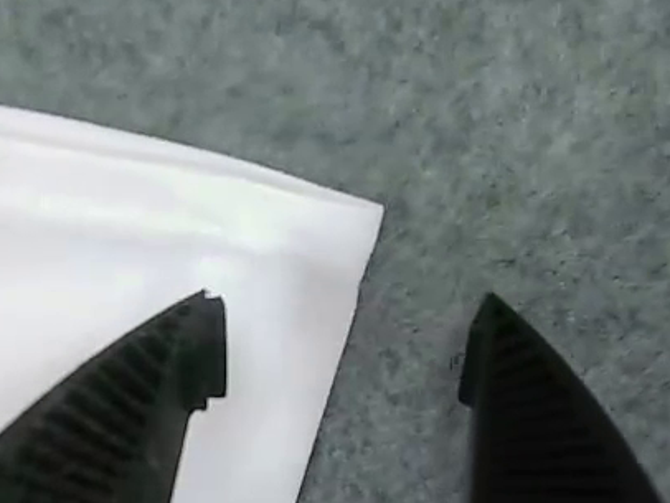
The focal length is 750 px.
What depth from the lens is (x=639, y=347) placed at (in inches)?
6.79

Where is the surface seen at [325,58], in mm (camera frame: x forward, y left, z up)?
(144, 2, 37)

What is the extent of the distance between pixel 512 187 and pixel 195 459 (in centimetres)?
8.8

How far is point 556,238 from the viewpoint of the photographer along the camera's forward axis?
0.16 metres

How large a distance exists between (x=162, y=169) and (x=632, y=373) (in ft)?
0.37

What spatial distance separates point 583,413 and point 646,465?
0.09 meters

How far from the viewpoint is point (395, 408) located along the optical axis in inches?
6.51

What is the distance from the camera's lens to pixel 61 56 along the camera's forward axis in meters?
0.13

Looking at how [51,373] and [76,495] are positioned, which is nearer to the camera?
[76,495]

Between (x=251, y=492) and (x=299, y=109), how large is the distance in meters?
0.08

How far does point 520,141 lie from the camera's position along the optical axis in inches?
6.12

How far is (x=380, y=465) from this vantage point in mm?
168

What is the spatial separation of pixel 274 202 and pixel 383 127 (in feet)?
0.09

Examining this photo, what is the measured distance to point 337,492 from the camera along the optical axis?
16.8cm

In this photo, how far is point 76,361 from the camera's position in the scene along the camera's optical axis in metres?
0.15

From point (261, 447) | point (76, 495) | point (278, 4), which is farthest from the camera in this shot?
point (261, 447)

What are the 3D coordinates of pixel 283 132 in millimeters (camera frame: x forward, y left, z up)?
(146, 10, 23)

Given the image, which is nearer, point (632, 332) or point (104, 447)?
point (104, 447)

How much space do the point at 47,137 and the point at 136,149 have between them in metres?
0.02

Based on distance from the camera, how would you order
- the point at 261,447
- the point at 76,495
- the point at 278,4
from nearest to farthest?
the point at 76,495, the point at 278,4, the point at 261,447

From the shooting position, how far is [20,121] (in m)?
0.14

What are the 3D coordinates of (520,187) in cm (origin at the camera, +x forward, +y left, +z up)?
(15.8, -3.8, 1.3)
